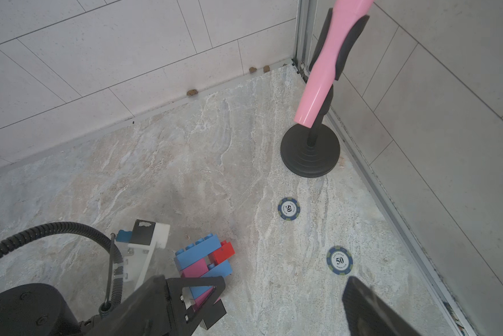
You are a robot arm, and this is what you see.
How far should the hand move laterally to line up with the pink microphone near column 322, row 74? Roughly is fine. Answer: right 7 cm
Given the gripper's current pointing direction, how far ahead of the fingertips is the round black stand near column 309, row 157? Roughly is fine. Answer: about 28 cm
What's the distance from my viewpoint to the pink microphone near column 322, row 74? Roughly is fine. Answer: about 20 cm
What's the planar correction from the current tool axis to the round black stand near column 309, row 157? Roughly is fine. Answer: right 11 cm / down 5 cm
